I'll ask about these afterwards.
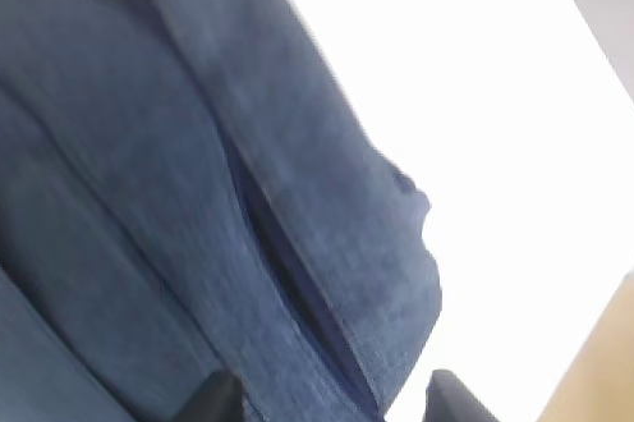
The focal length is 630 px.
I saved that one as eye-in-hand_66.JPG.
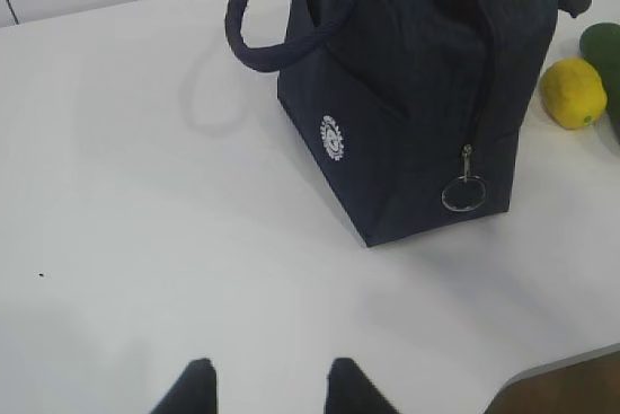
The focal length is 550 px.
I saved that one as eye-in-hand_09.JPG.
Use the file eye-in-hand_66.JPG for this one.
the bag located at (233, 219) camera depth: 18.6 centimetres
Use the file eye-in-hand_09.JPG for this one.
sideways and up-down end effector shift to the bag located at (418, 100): right: 9.2 centimetres; up: 3.7 centimetres
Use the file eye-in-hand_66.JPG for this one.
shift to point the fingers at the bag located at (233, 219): left: 2.9 centimetres; up: 1.4 centimetres
